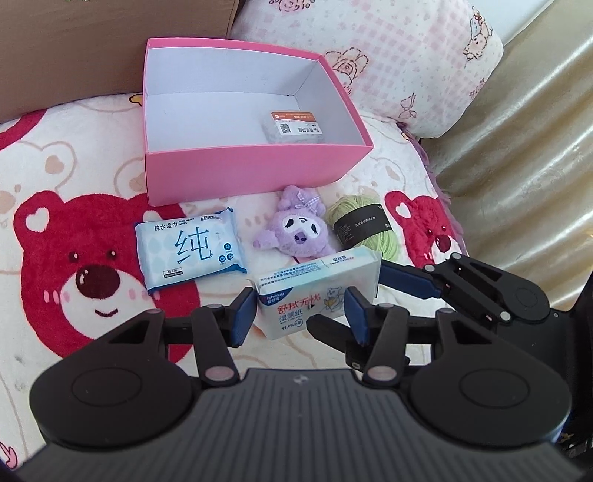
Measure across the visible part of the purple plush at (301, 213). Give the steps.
Real size ~ 9.3 cm
Edges: (292, 255), (307, 189)
Apparent size = sqrt((307 - 292)**2 + (255 - 189)**2) = 68 px
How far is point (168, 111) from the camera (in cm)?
36.2
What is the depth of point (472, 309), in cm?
14.0
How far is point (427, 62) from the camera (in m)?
0.463
